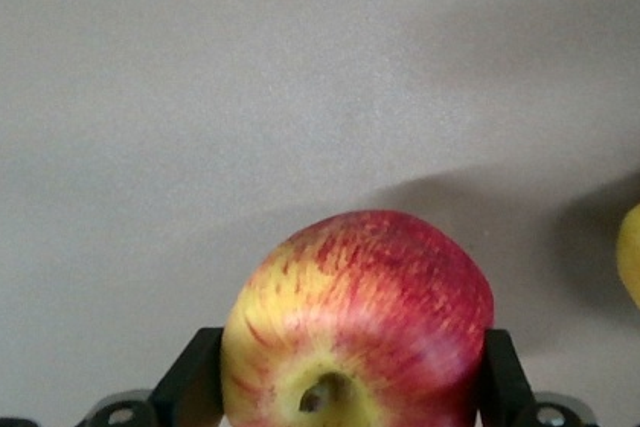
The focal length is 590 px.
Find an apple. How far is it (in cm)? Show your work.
Location: (355, 334)
Edge pixels: (222, 337), (474, 380)
Apparent size = √((474 - 222)² + (380 - 337)²) = 256 px
Physical size ≈ 6.1 cm
Depth = focal length · physical size / apparent size = 590 · 6.1 / 256 = 14.1 cm
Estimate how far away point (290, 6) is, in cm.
21.3
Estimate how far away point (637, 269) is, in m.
0.167
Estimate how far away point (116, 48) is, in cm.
23.0
